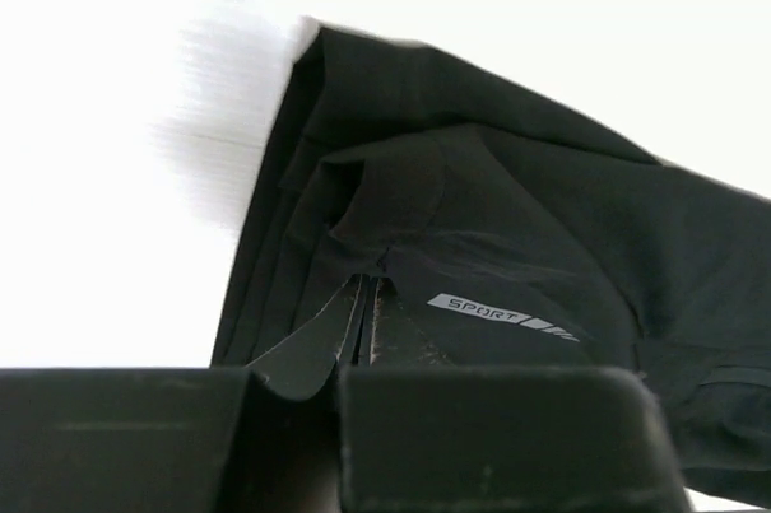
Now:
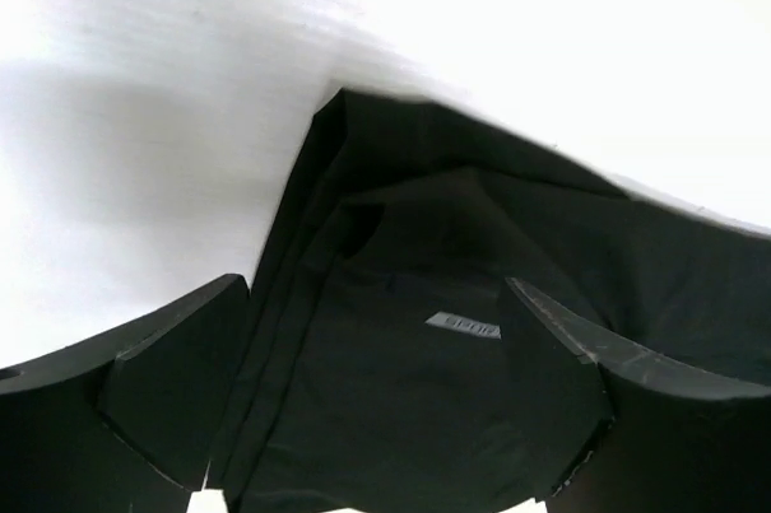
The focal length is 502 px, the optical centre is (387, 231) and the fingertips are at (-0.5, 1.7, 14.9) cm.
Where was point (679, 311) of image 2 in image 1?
[712, 296]
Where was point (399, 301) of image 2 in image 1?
[396, 278]
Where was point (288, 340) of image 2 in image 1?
[275, 323]
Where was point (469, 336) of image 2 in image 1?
[478, 319]
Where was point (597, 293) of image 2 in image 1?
[619, 273]
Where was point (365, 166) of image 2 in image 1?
[350, 122]
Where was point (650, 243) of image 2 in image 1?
[682, 219]
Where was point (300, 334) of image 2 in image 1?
[288, 316]
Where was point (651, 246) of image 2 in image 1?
[684, 222]
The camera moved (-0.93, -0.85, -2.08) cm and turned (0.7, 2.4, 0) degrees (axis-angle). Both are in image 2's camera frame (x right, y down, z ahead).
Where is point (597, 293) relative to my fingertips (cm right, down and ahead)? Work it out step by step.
In image 1: (619, 273)
Lens distortion: small
With the camera's turn undone = (619, 273) rotated by (-0.7, -2.4, 0) degrees = (594, 278)
Disparity in y = 278 - 293 = -15 px
Pixels from centre = 278 - 231 = 47 px
Depth = (focal length * move down - pixels from centre * move ahead) / disparity = (502 * (-0.85) - 47 * (-2.08)) / (-15) = (-426.7 - (-97.76)) / (-15) = -328.94 / (-15) = 21.9 cm
Right of the camera = (x - centre x) * depth / focal length = (597 - 387) * 21.9 / 502 = 9.2 cm
Down from the camera = (y - centre y) * depth / focal length = (293 - 231) * 21.9 / 502 = 2.7 cm
From the fingertips = (right, down, depth) - fingertips = (9.2, 2.7, 21.9) - (-0.5, 1.7, 14.9) = (9.7, 1.0, 7.0) cm
Between the fingers? no
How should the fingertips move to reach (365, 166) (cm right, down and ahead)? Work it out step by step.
In image 1: (350, 122)
Lens distortion: small
With the camera's turn undone = (350, 122) rotated by (-0.7, -2.4, 0) degrees = (329, 128)
Disparity in y = 128 - 166 = -38 px
Pixels from centre = 128 - 231 = -103 px
Depth = (focal length * move down - pixels from centre * move ahead) / disparity = (502 * (-0.85) - (-103) * (-2.08)) / (-38) = (-426.7 - 214.24) / (-38) = -640.94 / (-38) = 16.9 cm
Right of the camera = (x - centre x) * depth / focal length = (365 - 387) * 16.9 / 502 = -0.7 cm
Down from the camera = (y - centre y) * depth / focal length = (166 - 231) * 16.9 / 502 = -2.2 cm
From the fingertips = (right, down, depth) - fingertips = (-0.7, -2.2, 16.9) - (-0.5, 1.7, 14.9) = (-0.2, -3.9, 2.0) cm
Between the fingers? no
